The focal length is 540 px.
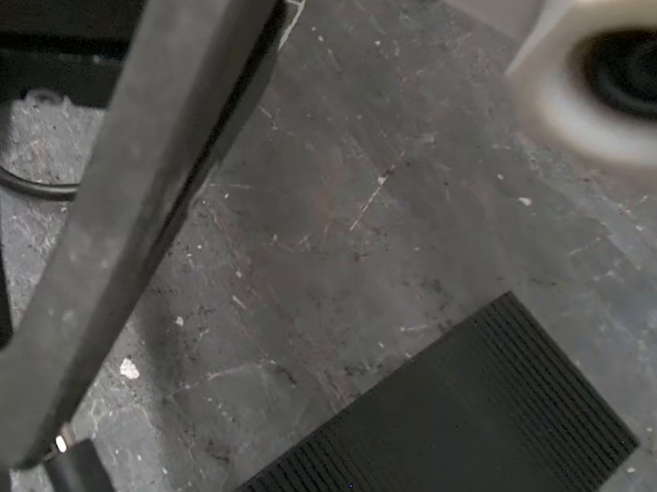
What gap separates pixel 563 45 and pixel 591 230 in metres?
0.251

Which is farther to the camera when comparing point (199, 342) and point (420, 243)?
point (420, 243)

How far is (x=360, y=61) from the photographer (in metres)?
0.322

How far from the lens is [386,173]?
284 millimetres

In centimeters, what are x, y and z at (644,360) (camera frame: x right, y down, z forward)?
(13.5, 5.1, 28.7)

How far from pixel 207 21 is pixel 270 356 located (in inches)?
6.01

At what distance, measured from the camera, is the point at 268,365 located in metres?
0.202

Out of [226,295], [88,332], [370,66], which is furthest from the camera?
[370,66]

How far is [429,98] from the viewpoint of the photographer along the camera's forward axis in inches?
12.92

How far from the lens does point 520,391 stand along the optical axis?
211 mm

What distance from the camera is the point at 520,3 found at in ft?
0.338

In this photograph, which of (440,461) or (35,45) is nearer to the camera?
(35,45)

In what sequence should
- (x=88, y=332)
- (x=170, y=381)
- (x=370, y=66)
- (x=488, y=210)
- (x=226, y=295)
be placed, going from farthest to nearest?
1. (x=370, y=66)
2. (x=488, y=210)
3. (x=226, y=295)
4. (x=170, y=381)
5. (x=88, y=332)

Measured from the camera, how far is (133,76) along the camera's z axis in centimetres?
6.6

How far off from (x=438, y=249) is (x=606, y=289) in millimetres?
86

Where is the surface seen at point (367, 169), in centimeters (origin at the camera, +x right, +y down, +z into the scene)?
(1.5, -3.3, 28.0)

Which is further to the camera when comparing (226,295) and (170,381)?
(226,295)

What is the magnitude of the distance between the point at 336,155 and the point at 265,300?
0.292 feet

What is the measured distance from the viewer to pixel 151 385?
0.177m

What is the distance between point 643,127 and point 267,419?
134 mm

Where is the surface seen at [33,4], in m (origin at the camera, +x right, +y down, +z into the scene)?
(-0.040, -0.031, 0.071)

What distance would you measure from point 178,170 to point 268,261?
0.158 m

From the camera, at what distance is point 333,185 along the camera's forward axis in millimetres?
265
